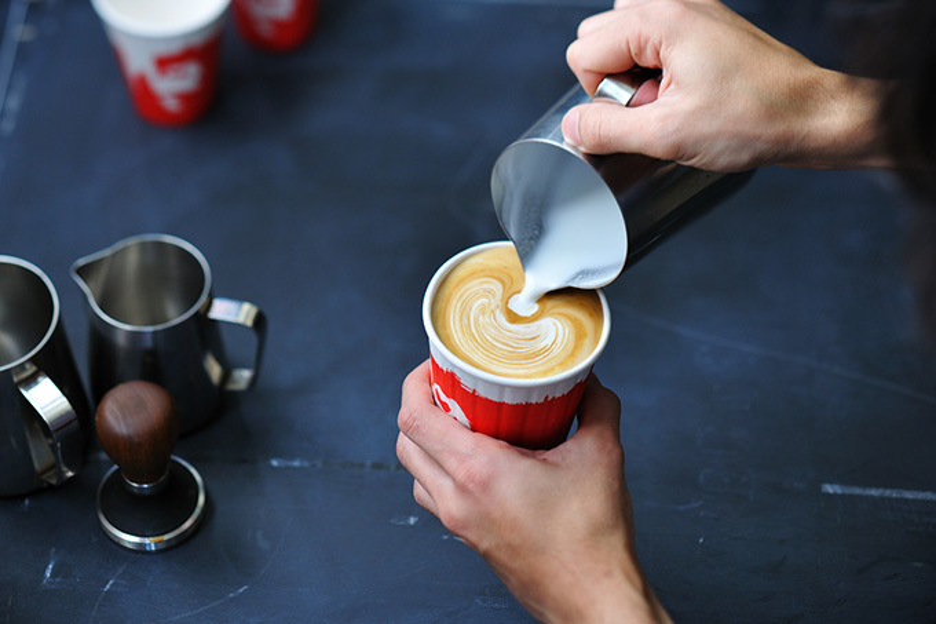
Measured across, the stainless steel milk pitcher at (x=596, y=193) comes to 9.9 centimeters.
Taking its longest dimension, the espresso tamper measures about 8.6 centimeters.
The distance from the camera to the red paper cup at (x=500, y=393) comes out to 63.1 centimeters.
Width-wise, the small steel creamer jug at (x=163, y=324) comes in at 8.7 centimeters.
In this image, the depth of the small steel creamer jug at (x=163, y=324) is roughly 76.0 centimeters.
